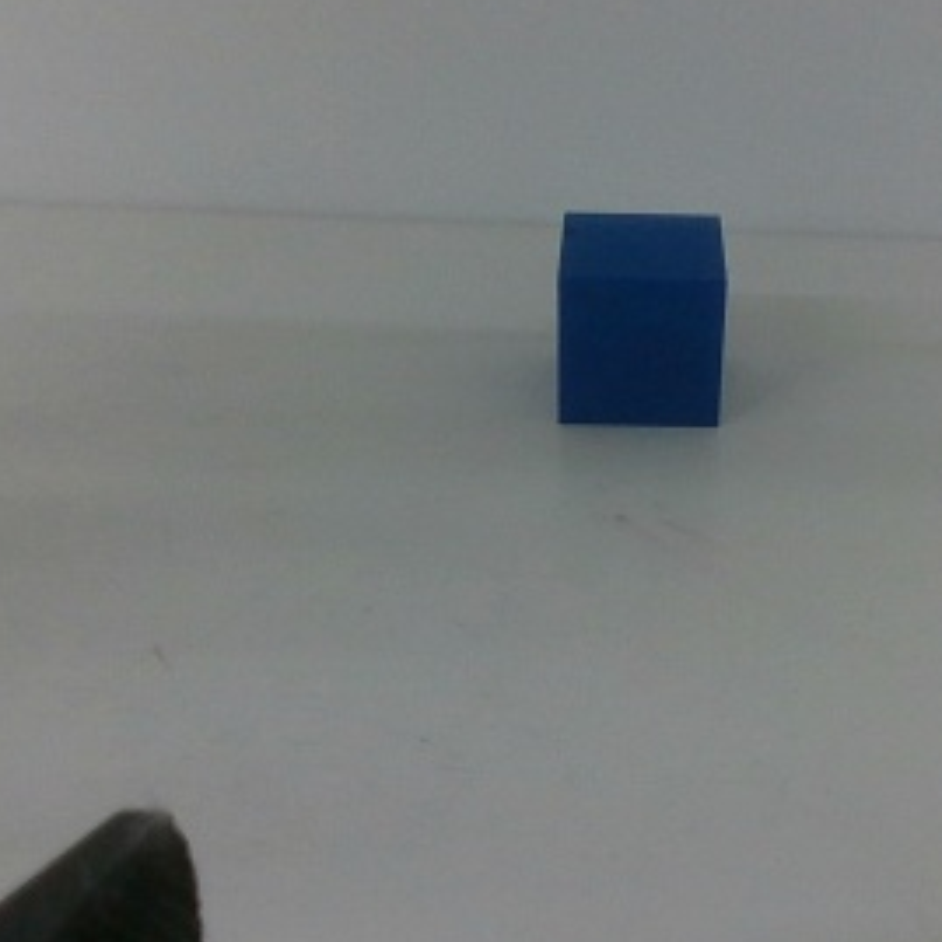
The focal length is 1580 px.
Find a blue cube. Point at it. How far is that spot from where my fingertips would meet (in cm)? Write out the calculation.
Where the fingertips would meet: pixel (676, 932), depth ≈ 11.9 cm
Blue cube: pixel (639, 316), depth ≈ 47.3 cm
Ahead = object depth - fingertip depth = 47.3 - 11.9 = 35.4 cm
Right of the fingertips ≈ 1.1 cm
Down from the fingertips ≈ -8.8 cm
Total distance = sqrt(ahead^2 + right^2 + down^2) = sqrt(35.4^2 + 1.1^2 + (-8.8)^2) = 36.5 cm
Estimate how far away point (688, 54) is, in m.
0.609
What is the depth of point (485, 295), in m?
0.584
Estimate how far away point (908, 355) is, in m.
0.545
